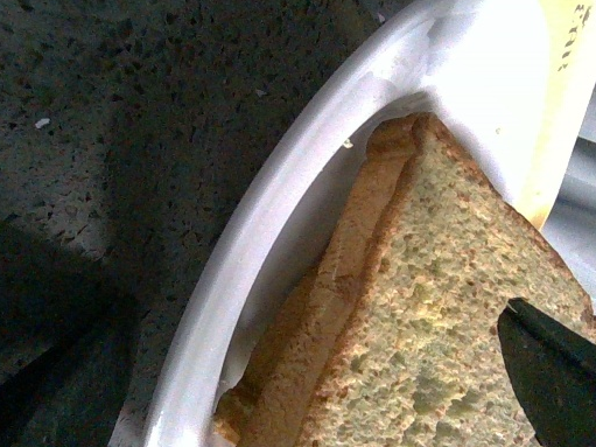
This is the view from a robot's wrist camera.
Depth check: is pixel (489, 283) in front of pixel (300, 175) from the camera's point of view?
nope
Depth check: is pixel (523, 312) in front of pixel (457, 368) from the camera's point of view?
yep
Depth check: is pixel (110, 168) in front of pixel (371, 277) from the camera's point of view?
yep
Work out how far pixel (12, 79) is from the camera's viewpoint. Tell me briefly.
Pixel (12, 79) has a depth from the camera of 66 mm.
